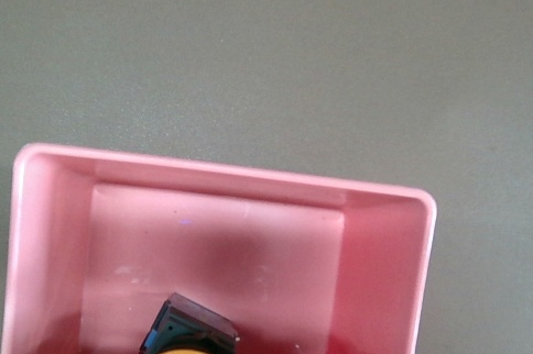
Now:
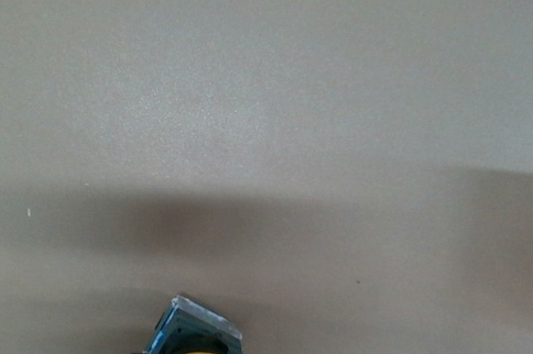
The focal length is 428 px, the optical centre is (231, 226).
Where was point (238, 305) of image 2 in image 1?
out of view
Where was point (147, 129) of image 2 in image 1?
out of view
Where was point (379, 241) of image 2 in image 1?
out of view
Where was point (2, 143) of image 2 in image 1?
out of view
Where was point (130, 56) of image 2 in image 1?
out of view
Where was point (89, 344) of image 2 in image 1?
out of view
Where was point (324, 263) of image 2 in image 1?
out of view
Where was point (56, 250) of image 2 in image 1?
out of view
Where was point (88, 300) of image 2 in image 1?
out of view
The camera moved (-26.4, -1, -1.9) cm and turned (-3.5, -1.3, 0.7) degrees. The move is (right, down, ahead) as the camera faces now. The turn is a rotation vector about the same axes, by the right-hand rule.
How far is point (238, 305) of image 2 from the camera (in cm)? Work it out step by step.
Same point in image 1: out of view, so can't triangulate
Depth ≈ 22.2 cm
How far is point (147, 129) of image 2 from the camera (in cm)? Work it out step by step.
Same point in image 1: out of view, so can't triangulate
Depth ≈ 20.9 cm
